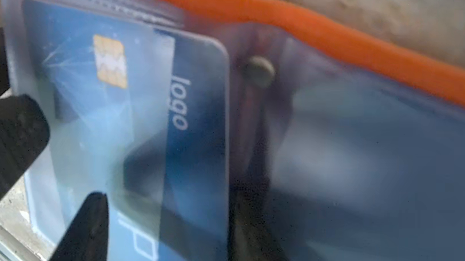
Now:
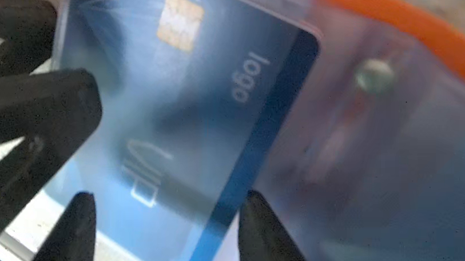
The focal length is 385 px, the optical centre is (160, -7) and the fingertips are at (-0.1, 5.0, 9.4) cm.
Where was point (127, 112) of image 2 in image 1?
[103, 159]
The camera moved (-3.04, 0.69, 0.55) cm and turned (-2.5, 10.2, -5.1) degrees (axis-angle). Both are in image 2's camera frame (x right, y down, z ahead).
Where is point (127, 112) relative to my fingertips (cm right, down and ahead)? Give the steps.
Same point in image 1: (103, 159)
Lens distortion: small
With the camera's turn undone = (103, 159) rotated by (2.5, -10.2, 5.1) degrees = (18, 138)
Parallax in x = 18 - 127 = -109 px
Pixels from centre = 18 - 160 = -142 px
Depth = (focal length * move right - pixels from centre * move ahead) / parallax = (385 * (-3.04) - (-142) * 0.55) / (-109) = (-1170.4 - (-78.1)) / (-109) = -1092.3 / (-109) = 10.0 cm
Right of the camera ≈ -0.8 cm
Down from the camera ≈ 2.9 cm
From the fingertips = (right, down, depth) - fingertips = (-0.8, 2.9, 10.0) - (-0.1, 5.0, 9.4) = (-0.7, -2.1, 0.6) cm
Between the fingers? maybe
